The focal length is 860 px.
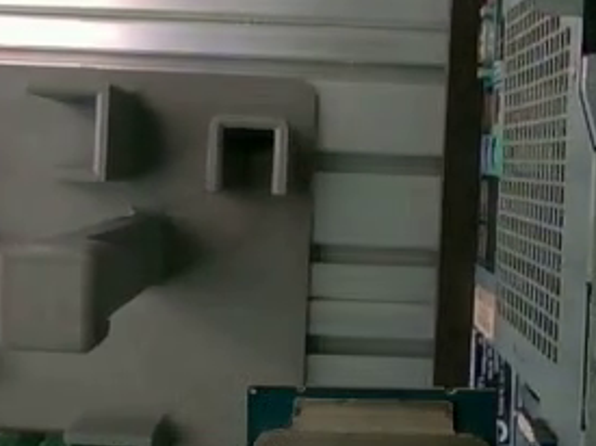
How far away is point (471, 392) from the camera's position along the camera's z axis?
0.173 m

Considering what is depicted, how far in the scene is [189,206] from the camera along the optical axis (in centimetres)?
37.1

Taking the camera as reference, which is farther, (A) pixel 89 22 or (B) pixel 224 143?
(A) pixel 89 22

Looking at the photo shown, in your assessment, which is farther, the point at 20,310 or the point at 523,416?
the point at 523,416

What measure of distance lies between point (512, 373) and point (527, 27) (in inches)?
4.56

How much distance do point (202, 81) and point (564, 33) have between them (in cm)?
17.8

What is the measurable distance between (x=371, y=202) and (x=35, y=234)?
0.145 meters

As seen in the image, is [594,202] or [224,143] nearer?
[594,202]

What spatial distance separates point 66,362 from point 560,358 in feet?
0.737

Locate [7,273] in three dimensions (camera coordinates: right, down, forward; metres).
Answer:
(-0.078, 0.013, 0.233)

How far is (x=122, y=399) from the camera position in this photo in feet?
1.239

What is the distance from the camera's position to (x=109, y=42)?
374mm

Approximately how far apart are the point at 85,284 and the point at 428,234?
0.599 feet

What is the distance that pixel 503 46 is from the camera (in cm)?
31.4

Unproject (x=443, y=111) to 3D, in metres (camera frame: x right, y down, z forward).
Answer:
(0.063, -0.049, 0.371)

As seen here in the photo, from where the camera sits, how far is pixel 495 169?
0.327 m

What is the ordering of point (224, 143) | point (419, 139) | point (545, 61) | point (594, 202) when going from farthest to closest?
1. point (419, 139)
2. point (224, 143)
3. point (545, 61)
4. point (594, 202)

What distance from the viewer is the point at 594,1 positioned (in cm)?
21.7

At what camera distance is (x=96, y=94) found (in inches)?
13.18

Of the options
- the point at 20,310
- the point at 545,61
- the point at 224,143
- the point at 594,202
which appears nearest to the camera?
the point at 594,202

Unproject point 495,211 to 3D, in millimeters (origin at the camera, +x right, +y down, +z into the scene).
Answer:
(75, -5, 325)

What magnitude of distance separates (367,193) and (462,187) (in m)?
0.043

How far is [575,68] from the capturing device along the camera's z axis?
22.1 cm
